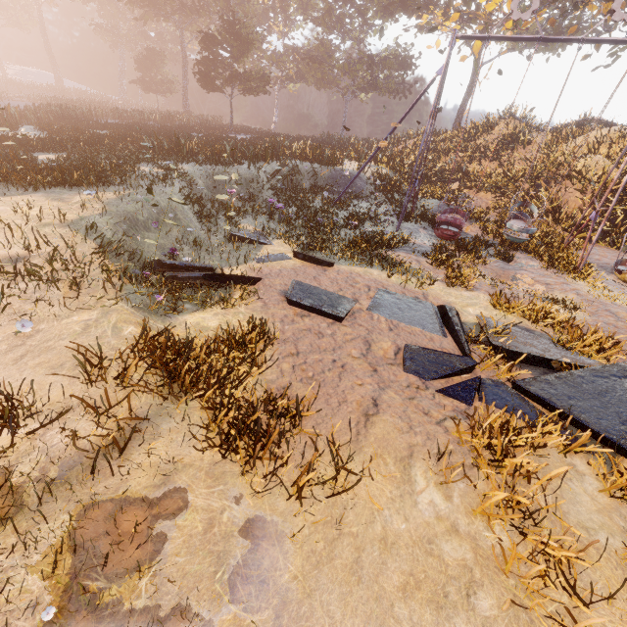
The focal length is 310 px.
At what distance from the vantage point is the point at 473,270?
9.23 metres

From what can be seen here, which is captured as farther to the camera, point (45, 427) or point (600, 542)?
point (45, 427)

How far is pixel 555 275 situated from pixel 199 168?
46.8ft

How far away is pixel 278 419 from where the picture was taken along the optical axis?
162 inches

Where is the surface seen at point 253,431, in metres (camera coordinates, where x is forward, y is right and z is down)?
(3.52, -0.68, 1.33)

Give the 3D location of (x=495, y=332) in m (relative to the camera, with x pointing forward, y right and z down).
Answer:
(6.03, 3.50, 0.37)

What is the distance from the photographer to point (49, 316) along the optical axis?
4.92 metres

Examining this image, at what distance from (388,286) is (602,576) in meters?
6.07

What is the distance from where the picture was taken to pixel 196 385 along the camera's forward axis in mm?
4125

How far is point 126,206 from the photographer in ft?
26.9

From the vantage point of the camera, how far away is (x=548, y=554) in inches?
108

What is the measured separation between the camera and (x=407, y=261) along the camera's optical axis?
967cm

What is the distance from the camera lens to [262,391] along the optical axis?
4539 mm

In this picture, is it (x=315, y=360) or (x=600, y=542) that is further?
(x=315, y=360)

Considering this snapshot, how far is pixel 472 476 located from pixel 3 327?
21.6ft

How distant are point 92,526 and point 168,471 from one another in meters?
0.68

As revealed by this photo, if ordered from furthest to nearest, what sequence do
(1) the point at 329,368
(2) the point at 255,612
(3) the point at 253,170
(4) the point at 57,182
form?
1. (3) the point at 253,170
2. (4) the point at 57,182
3. (1) the point at 329,368
4. (2) the point at 255,612

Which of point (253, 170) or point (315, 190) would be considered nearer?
point (253, 170)

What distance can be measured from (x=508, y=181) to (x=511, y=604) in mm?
21879

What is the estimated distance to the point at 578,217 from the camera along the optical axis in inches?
588

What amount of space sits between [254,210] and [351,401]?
10.2m

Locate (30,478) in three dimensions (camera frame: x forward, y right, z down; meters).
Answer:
(2.79, -2.52, 1.47)

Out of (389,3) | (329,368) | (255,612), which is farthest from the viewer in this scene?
(389,3)
